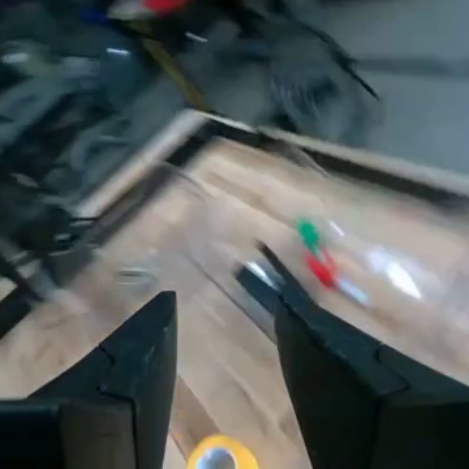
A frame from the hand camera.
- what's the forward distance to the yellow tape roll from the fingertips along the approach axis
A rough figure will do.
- around 183mm
